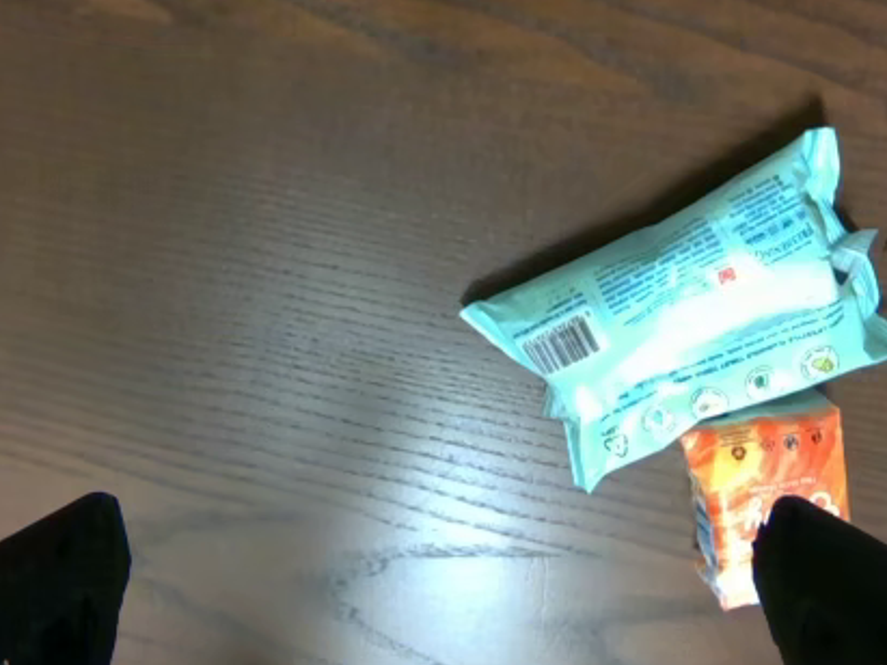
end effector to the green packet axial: 5.2 in.
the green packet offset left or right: Right 3.6 in.
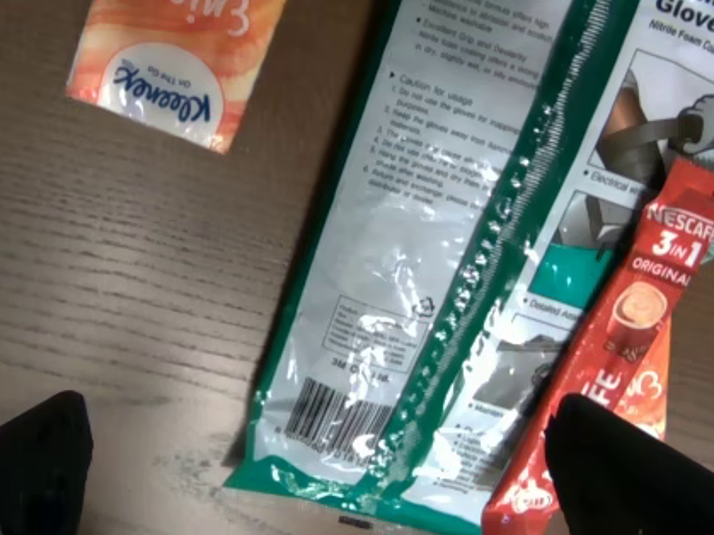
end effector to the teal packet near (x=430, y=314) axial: 3.8 in.
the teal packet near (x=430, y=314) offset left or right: Right 1.7 in.
